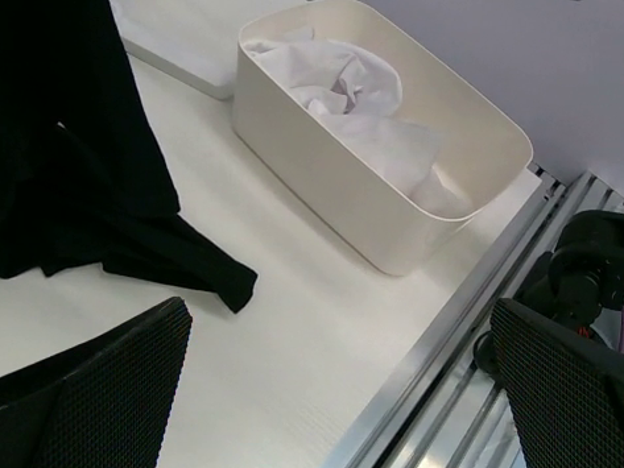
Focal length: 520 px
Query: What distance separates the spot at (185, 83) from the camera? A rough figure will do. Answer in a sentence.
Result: I'd say 616 mm.
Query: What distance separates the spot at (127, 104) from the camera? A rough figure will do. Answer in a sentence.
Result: I'd say 294 mm.
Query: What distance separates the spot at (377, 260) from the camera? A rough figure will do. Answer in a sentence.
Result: I'd say 518 mm.
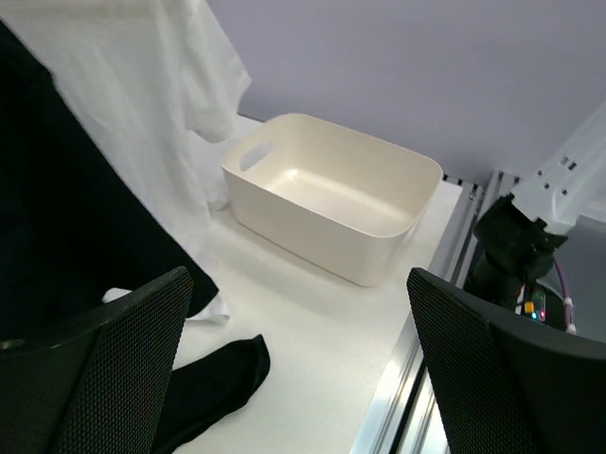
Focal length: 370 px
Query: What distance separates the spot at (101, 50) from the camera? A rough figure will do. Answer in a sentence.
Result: I'd say 411 mm.
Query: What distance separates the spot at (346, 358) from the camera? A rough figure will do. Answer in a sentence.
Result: I'd say 445 mm.
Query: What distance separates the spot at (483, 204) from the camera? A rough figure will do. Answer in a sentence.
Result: I'd say 657 mm.
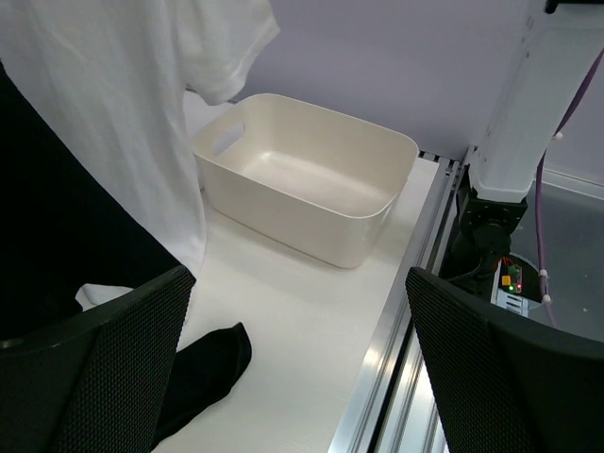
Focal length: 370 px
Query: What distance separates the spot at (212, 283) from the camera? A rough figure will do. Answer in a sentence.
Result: I'd say 493 mm.
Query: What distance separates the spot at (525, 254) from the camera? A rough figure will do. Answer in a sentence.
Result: I'd say 542 mm.
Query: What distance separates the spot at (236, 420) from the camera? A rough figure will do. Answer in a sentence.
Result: I'd say 380 mm.
